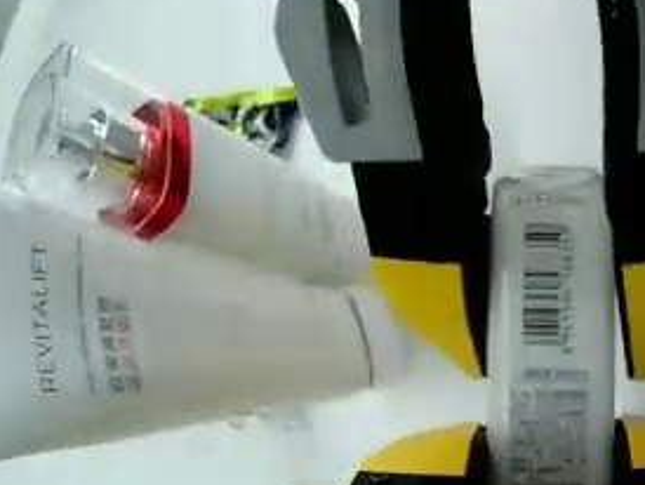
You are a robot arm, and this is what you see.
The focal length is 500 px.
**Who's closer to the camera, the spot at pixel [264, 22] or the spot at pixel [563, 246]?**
the spot at pixel [563, 246]

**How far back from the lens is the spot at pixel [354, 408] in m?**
0.231 m

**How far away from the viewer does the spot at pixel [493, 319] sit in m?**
0.105 m

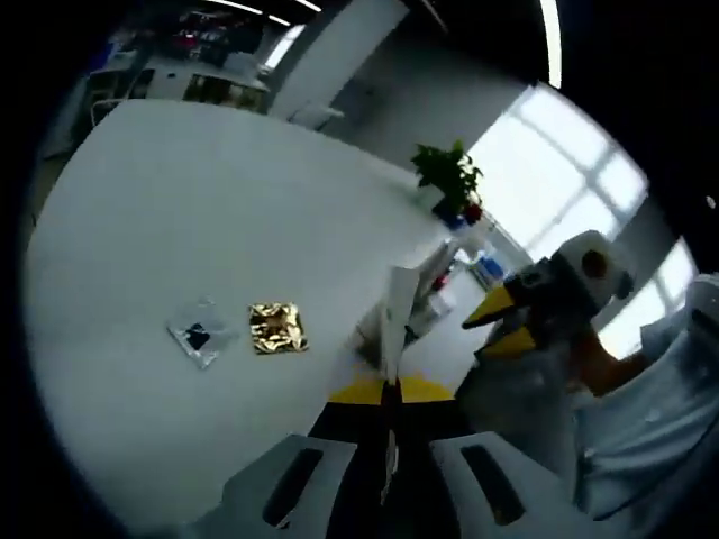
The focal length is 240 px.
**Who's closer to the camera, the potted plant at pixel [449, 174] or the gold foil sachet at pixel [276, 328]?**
the gold foil sachet

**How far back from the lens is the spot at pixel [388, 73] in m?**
2.205 m

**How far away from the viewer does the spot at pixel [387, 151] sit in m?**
2.532 m

